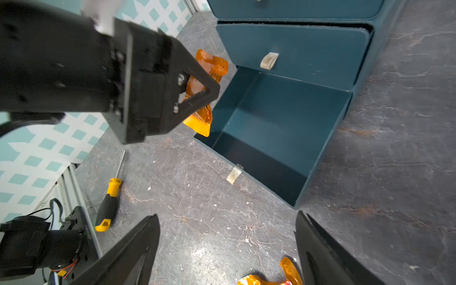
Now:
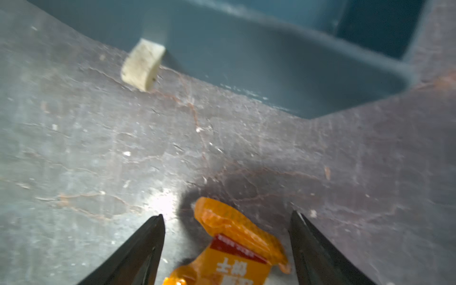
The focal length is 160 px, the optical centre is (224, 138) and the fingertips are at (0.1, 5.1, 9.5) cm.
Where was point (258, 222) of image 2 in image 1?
[268, 256]
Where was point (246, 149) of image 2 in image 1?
[267, 217]
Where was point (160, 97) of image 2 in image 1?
[233, 184]
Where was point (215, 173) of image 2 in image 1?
[251, 225]
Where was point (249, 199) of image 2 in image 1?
[265, 243]
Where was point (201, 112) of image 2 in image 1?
[250, 195]
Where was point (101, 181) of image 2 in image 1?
[201, 214]
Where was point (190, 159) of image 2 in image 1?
[241, 215]
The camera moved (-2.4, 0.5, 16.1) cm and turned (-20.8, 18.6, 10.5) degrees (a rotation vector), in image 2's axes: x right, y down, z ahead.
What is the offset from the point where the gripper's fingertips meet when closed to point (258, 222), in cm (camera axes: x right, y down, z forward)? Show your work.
In image 1: (268, 256)
Lens distortion: small, but non-square pixels can throw off triangulation
Estimated depth ≈ 10.3 cm
Right of the camera ≈ 2.2 cm
Down from the camera ≈ 5.1 cm
From the fingertips = (right, down, depth) - fingertips = (2.2, 5.1, 10.3) - (0.1, 5.1, 9.5) = (2.1, 0.0, 0.8) cm
If I closed now, would that point be between the fingertips? maybe
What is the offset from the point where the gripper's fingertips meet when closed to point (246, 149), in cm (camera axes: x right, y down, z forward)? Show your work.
In image 1: (267, 217)
Lens distortion: small
With the camera's turn undone = (267, 217) rotated by (20.8, -18.6, -10.5) degrees = (219, 148)
Shift in x = 219 - 246 = -27 px
Pixels from centre = 219 - 224 = -5 px
Depth = (focal length × move right - pixels from centre × move ahead) / shift = (160 × (-2.4) - (-5) × 16.1) / (-27) = (-384 - (-80.5)) / (-27) = -303.5 / (-27) = 11.2 cm
Right of the camera = (x - centre x) × depth / focal length = (246 - 224) × 11.2 / 160 = 1.5 cm
Down from the camera = (y - centre y) × depth / focal length = (149 - 138) × 11.2 / 160 = 0.8 cm
From the fingertips = (right, down, depth) - fingertips = (1.5, 0.8, 11.2) - (0.1, 5.1, 9.5) = (1.4, -4.3, 1.7) cm
If I closed now, would that point be between the fingertips? no
